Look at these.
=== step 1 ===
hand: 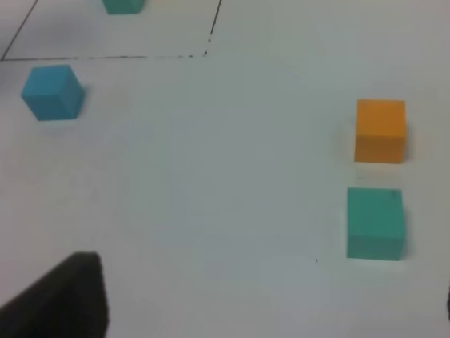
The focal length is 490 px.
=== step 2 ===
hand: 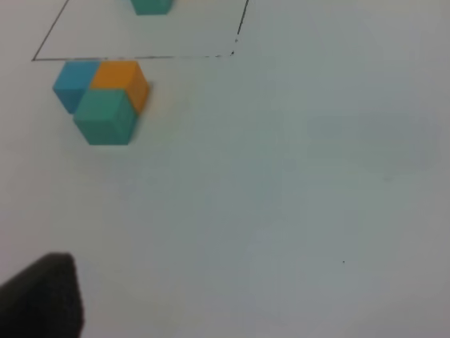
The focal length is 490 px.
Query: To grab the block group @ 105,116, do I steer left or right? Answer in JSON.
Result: {"answer": "left"}
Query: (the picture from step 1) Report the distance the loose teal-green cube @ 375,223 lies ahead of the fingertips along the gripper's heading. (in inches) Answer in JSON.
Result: {"answer_in": 8.1}
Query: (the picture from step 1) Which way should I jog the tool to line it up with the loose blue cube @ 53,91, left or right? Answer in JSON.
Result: {"answer": "left"}
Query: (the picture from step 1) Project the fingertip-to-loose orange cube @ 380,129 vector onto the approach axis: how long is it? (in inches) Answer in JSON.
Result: {"answer_in": 11.0}
